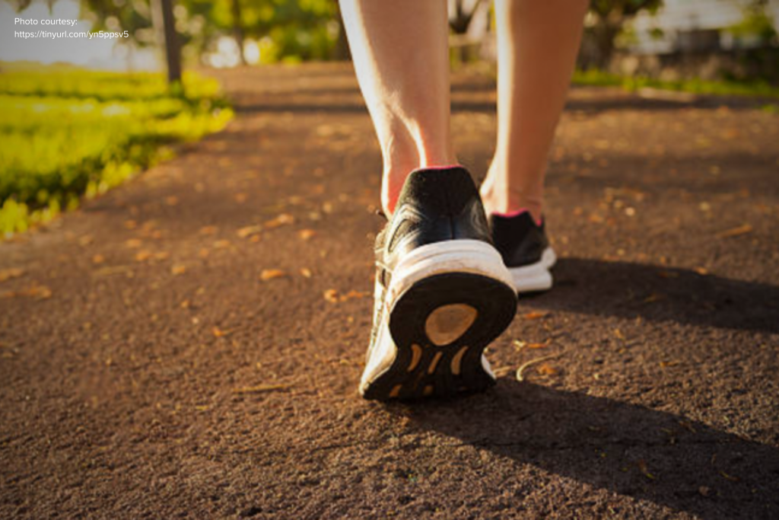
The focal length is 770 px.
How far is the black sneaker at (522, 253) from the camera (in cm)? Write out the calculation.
Opposite edges: (513, 215), (539, 292)
True size across the view ≈ 23.9 cm
Size in the image = √((539 − 513)² + (292 − 215)²) = 81 px
Depth = focal length × true size ÷ size in the image = 770 × 23.9 ÷ 81 = 227.2 cm
